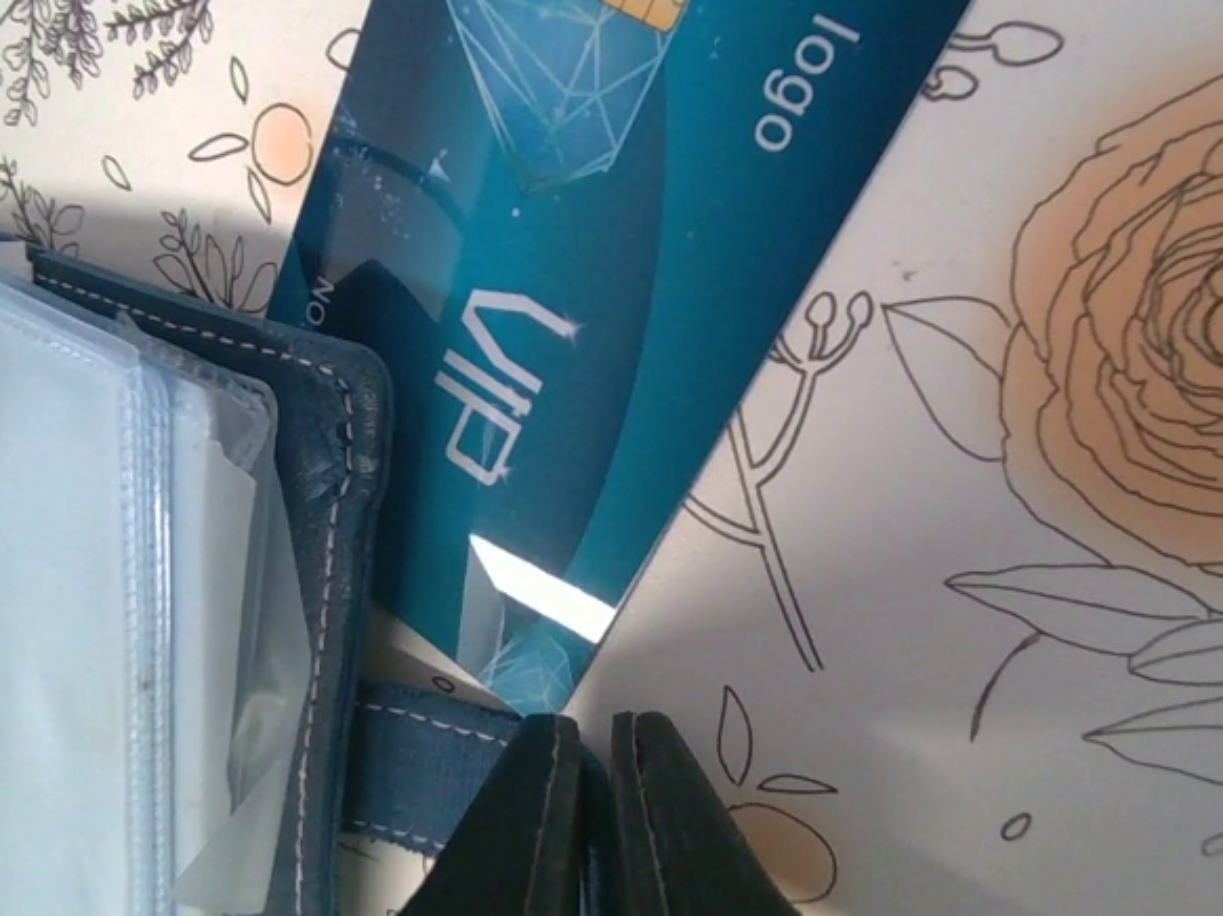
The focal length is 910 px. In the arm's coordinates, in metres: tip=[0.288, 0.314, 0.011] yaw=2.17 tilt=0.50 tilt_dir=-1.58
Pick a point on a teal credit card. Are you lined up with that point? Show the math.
Teal credit card: at (627, 97)
Going straight down, the gripper lands at: (617, 751)
Error right in the picture ≈ 0.002 m
Error up in the picture ≈ 0.067 m
Picture right, in the arm's axes = (cos(yaw), sin(yaw)) = (cos(2.17), sin(2.17)) = (-0.564, 0.826)
Picture up, in the arm's axes = (-sin(yaw), cos(yaw)) = (-0.826, -0.564)
Move = error right · picture right + error up · picture up = 0.002 · (-0.564, 0.826) + 0.067 · (-0.826, -0.564) = (-0.056, -0.036) m
Target = tip + move = (0.288, 0.314) + (-0.056, -0.036) = (0.232, 0.278) m
Distance to move = √((-0.056)² + (-0.036)²) = 0.067 m
Lined up (within 0.02 m)? 0.067 ≥ 0.02, so no
